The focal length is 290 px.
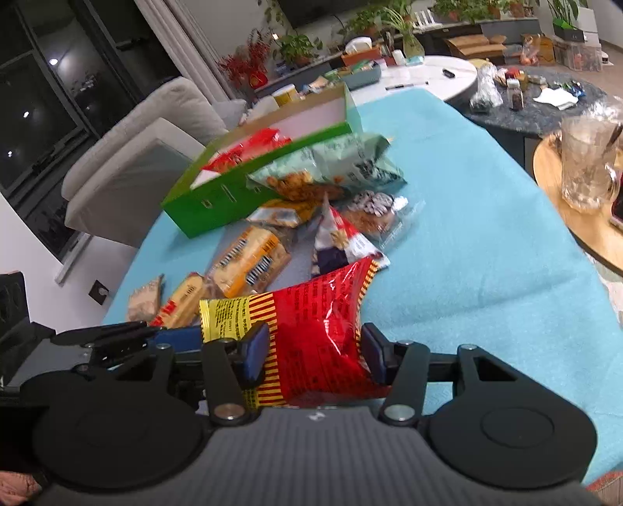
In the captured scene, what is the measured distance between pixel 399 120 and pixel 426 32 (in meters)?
2.200

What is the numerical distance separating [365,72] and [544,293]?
101.3 cm

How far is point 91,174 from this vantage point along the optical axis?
0.631 metres

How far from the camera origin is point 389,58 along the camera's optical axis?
99.6 centimetres

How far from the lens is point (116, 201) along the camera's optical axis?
2.163 feet

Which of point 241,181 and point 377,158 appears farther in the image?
point 241,181

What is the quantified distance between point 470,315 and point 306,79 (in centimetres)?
245.0

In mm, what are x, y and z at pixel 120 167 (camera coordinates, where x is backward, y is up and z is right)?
(-552, 216, -463)

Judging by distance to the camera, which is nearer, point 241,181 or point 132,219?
point 241,181

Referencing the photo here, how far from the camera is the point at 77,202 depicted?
0.643 m

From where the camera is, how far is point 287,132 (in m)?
0.478

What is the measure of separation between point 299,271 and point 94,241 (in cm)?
127.7

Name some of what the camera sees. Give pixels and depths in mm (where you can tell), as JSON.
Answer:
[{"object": "orange pack", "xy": [249, 260], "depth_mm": 245}, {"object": "wood table", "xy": [565, 206]}, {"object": "glass mug", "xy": [588, 163]}, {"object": "green box", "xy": [218, 202], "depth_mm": 354}, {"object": "blue cloth", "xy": [487, 252], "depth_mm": 184}, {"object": "big pale green bag", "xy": [335, 167], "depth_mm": 230}]

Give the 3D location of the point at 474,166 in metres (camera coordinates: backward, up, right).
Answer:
(-0.251, 0.093, 0.162)

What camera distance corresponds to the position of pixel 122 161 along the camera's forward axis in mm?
549

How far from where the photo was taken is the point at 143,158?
54.1 cm

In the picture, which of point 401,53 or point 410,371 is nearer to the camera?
point 410,371

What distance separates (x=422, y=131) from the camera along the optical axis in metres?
0.334
